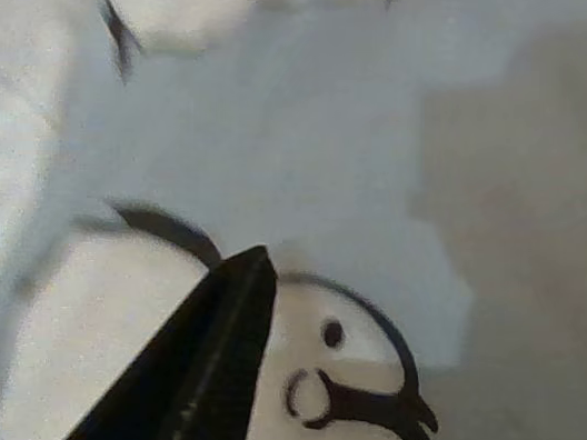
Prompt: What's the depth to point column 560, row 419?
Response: 116 mm

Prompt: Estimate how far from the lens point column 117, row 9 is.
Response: 228 mm

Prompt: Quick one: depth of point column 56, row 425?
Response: 164 mm

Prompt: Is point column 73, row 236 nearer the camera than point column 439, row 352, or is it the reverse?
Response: point column 439, row 352

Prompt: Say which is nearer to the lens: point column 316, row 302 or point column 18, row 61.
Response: point column 316, row 302

